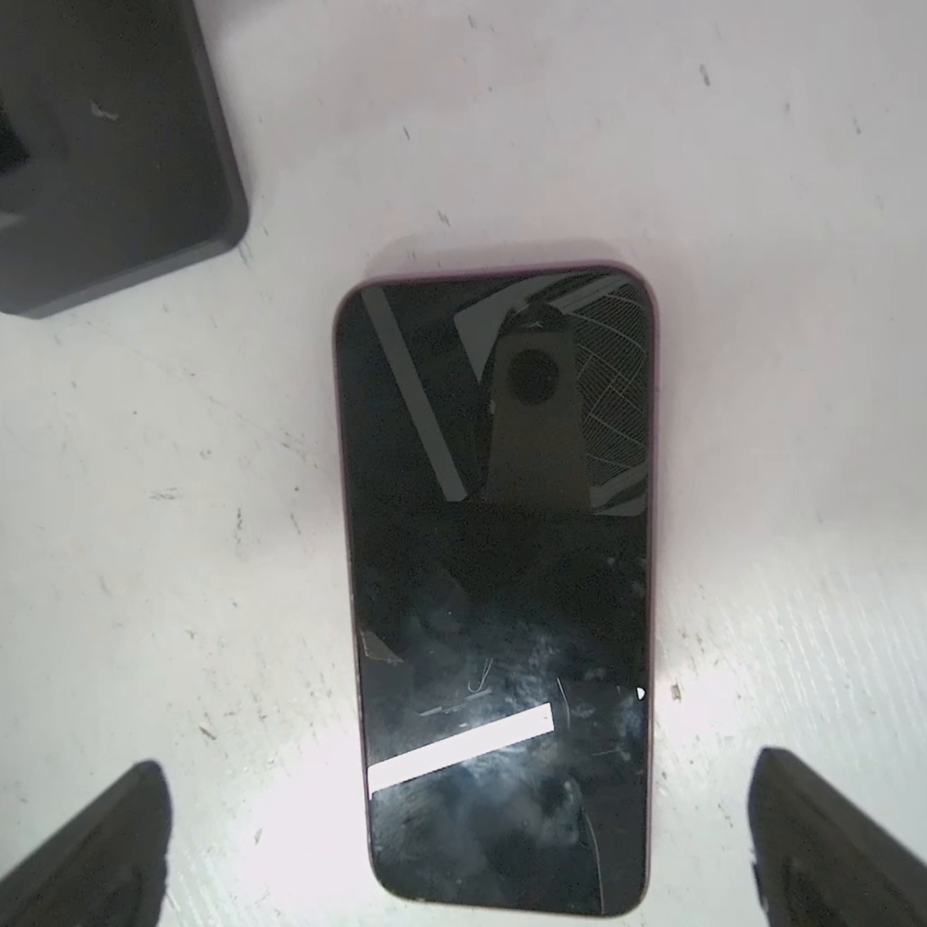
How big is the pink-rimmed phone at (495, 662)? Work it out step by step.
Actual span ≈ 14.5 cm
Edge pixels: (495, 271), (495, 908)
Span in pixels = 908 - 271 = 637 px
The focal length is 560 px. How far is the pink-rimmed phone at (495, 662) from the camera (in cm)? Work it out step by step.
Depth = focal length × actual span / span in pixels = 560 × 14.5 / 637 = 12.7 cm
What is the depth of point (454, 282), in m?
0.122
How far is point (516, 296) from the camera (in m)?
0.120
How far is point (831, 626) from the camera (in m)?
0.130
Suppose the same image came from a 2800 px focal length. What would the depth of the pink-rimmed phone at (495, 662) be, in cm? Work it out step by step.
Depth = focal length × actual span / span in pixels = 2800 × 14.5 / 637 = 63.7 cm
